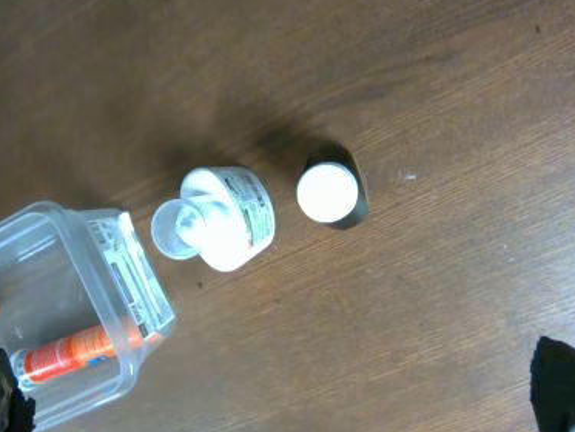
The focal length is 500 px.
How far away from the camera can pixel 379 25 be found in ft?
1.13

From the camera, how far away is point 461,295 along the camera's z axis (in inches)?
14.02

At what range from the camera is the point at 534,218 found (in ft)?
1.12

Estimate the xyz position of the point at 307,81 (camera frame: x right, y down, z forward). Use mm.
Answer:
(14, -97, 358)

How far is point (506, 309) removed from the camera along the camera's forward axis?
35.2 centimetres

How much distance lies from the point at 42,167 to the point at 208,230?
223 millimetres

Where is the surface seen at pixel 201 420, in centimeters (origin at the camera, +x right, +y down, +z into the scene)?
(-7.0, 16.5, 40.6)

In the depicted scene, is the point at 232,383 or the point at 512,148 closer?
the point at 512,148

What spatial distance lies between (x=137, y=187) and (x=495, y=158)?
0.866ft

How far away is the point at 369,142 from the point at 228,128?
4.10 inches

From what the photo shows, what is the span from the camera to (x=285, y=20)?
0.36 metres

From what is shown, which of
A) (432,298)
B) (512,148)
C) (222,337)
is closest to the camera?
(512,148)

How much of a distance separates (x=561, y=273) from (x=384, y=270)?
114 millimetres

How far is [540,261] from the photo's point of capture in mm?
344

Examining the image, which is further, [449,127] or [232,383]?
[232,383]

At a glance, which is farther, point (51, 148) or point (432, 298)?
point (51, 148)

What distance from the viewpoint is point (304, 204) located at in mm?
257

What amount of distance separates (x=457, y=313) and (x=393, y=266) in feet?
0.17

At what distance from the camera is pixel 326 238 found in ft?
1.21

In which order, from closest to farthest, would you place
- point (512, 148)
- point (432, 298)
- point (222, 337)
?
point (512, 148) < point (432, 298) < point (222, 337)

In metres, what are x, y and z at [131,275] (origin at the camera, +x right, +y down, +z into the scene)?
(-0.112, 0.042, 0.353)

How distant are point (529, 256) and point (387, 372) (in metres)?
0.13

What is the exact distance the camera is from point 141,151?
390mm
